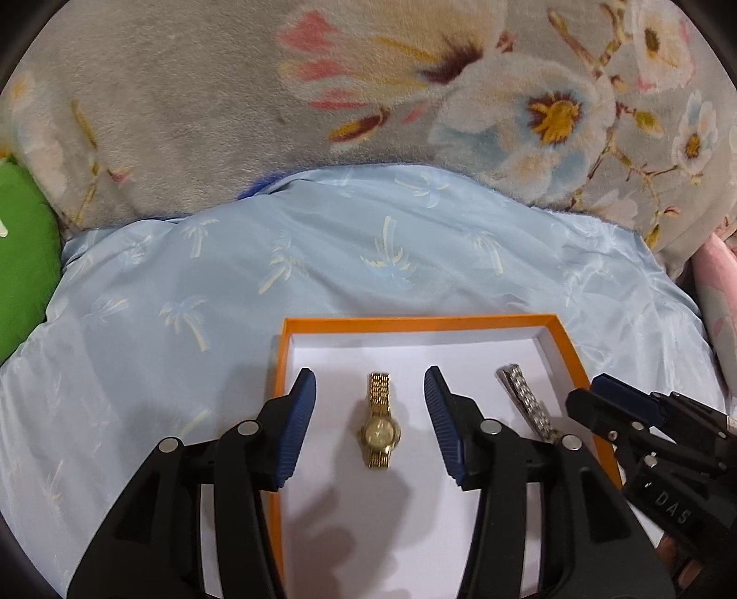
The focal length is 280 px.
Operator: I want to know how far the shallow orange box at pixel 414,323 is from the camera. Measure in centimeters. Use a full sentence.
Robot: From where the picture was taken, the shallow orange box at pixel 414,323 is about 17.9 cm away.
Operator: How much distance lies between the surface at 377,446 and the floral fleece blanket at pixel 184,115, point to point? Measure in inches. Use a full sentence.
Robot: Measured point to point, the surface at 377,446 and the floral fleece blanket at pixel 184,115 are 11.7 in apart.
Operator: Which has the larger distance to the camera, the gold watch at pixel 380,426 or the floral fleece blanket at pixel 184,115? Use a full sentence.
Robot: Of the pair the gold watch at pixel 380,426 and the floral fleece blanket at pixel 184,115, the one farther out is the floral fleece blanket.
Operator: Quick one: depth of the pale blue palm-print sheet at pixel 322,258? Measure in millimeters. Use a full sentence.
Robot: In camera coordinates, the pale blue palm-print sheet at pixel 322,258 has a depth of 218 mm.
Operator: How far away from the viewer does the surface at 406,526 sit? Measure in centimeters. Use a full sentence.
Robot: Seen from the camera, the surface at 406,526 lies at a depth of 11.6 cm.
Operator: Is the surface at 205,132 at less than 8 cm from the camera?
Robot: nope
